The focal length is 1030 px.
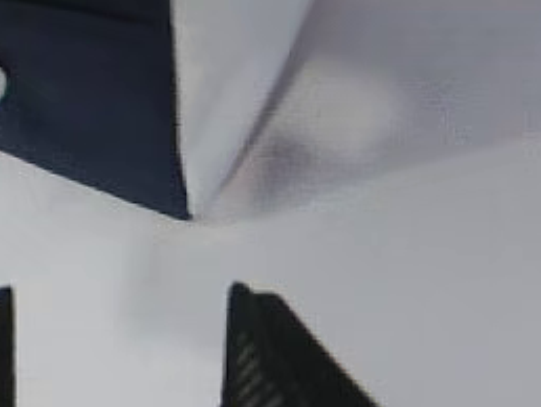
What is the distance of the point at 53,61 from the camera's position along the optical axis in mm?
254

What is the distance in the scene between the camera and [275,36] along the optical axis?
292 millimetres

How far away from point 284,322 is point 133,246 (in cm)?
21.8

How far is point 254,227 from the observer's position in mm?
326

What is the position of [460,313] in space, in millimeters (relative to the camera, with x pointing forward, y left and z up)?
(318, -55, -32)

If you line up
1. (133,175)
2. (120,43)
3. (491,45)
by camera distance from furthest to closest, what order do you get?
(491,45) → (133,175) → (120,43)

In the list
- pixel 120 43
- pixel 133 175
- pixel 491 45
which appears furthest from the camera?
pixel 491 45

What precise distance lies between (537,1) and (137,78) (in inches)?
7.13

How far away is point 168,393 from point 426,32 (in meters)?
0.155

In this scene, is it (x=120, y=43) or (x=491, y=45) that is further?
(x=491, y=45)

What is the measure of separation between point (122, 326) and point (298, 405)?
222 millimetres

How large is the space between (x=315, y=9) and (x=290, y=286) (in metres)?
0.106

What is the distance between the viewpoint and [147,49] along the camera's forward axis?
236mm

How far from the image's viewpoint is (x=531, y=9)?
0.371 meters

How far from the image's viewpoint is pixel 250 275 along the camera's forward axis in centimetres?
31.9

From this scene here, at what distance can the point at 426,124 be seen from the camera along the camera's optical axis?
34.7 centimetres

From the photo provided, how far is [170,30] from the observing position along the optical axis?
0.745ft

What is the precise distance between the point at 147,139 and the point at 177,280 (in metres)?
0.062

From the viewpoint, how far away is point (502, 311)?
1.047 feet

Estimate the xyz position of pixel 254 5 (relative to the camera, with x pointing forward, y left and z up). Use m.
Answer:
(0.259, 0.004, 0.050)

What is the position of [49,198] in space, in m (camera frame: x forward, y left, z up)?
(0.325, 0.071, 0.001)

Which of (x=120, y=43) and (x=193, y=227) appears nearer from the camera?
(x=120, y=43)
